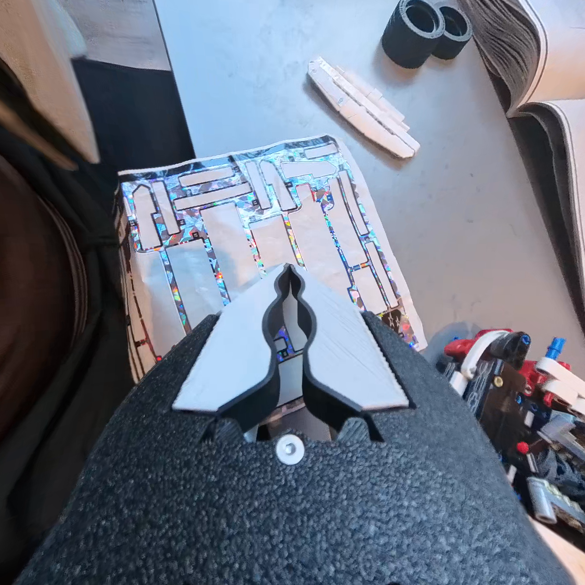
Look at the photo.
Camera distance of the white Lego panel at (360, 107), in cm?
Roughly 18.3 cm.
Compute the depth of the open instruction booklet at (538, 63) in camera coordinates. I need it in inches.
Roughly 7.8 in.
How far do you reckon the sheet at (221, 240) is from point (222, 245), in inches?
Roughly 0.1 in.
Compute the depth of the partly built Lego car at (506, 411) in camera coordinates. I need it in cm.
Roughly 12.6 cm.
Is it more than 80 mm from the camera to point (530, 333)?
Yep.
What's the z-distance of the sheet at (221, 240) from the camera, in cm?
Roughly 14.9 cm.
